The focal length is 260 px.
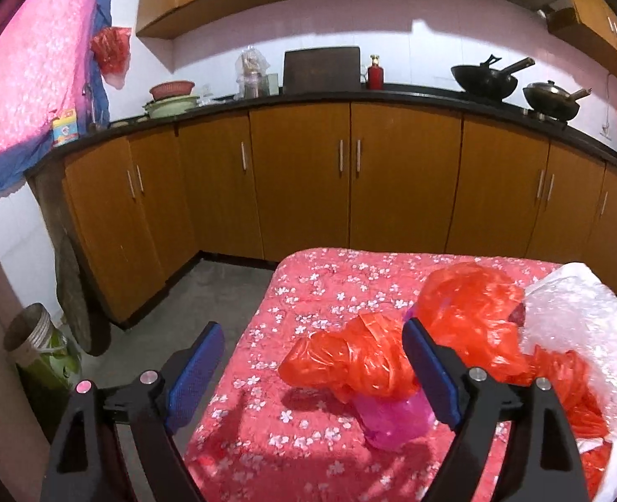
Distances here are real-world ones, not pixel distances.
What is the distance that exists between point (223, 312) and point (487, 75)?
56.91 inches

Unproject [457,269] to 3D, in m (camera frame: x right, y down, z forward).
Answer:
(0.082, 0.010, 0.124)

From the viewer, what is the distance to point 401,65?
3.342ft

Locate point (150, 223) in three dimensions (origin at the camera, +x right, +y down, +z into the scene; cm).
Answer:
(-66.0, -11.5, 91.9)

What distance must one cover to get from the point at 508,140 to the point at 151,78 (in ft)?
6.581

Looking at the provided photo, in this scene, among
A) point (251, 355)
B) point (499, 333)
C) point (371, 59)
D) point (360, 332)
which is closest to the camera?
point (499, 333)

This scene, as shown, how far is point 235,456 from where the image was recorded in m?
0.127

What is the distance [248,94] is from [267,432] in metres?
1.411

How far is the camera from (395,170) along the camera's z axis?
80.5 cm

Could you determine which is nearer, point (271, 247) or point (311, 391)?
point (311, 391)

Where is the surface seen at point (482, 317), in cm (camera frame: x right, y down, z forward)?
(8.7, 3.3, 10.4)

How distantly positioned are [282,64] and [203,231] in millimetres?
1034

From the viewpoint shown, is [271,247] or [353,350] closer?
[353,350]

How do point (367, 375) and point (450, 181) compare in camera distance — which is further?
point (450, 181)

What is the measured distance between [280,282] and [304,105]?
0.717 meters

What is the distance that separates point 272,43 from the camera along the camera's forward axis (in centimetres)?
112.7

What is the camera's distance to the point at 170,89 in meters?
1.118

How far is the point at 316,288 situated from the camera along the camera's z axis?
0.930 ft

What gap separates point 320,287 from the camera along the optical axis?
284mm

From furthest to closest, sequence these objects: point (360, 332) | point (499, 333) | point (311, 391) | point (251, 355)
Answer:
point (251, 355)
point (311, 391)
point (360, 332)
point (499, 333)

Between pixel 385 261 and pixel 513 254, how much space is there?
87.3cm

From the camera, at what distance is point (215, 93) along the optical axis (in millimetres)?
1364

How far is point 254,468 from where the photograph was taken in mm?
121
